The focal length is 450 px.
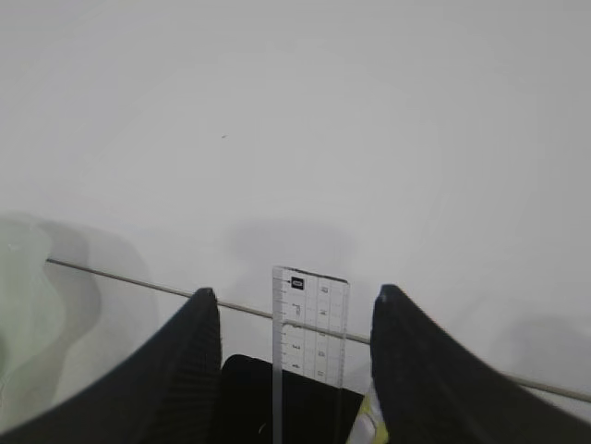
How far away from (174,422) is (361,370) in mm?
232

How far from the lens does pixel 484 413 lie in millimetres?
65

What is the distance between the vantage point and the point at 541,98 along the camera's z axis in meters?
0.432

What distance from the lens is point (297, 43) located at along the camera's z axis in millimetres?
537

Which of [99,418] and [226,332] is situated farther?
[226,332]

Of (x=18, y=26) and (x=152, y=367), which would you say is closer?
(x=152, y=367)

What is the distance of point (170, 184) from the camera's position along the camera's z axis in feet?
1.355

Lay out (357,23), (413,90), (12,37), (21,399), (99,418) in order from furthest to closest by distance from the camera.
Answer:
(12,37), (357,23), (413,90), (21,399), (99,418)

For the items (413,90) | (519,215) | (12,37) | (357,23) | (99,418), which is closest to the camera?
(99,418)

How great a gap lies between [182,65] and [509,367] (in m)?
0.451

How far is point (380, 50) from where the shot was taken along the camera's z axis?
0.511m

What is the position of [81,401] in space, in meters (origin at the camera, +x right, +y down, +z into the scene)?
(-0.033, 0.030, 0.071)

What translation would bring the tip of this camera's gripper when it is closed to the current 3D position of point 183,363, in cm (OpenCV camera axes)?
(-2.0, 0.4, -3.6)

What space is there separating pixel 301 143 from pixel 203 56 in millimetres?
199

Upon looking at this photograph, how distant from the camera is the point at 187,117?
0.472 metres

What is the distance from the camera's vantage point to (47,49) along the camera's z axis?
0.588m

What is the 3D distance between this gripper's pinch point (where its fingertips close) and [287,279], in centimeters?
5.6

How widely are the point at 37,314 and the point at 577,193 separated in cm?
41.2

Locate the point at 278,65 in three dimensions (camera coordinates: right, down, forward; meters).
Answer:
(-0.021, -0.157, 0.513)

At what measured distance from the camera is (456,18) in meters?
0.535

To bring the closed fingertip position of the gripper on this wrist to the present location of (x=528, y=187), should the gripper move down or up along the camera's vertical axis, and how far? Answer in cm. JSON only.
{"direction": "up", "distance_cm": 3.9}

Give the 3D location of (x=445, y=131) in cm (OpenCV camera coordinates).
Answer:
(13.7, -6.7, 41.9)

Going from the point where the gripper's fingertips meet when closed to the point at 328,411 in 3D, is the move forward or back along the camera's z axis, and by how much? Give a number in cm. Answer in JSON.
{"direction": "forward", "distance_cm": 8.1}

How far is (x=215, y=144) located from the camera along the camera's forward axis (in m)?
0.441

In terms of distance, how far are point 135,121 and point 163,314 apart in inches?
9.13

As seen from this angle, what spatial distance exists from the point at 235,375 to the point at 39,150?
0.372 metres

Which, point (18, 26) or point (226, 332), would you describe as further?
point (18, 26)
